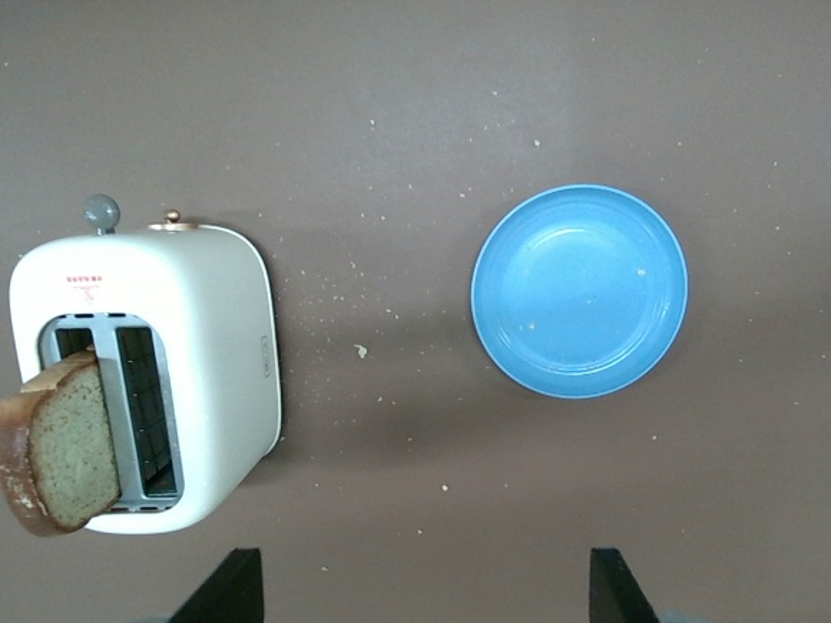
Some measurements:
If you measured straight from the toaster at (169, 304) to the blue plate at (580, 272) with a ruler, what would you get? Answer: Approximately 34.6 cm.
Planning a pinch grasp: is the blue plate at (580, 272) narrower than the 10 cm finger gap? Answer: Nope.
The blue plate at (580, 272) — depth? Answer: Approximately 52.2 cm.
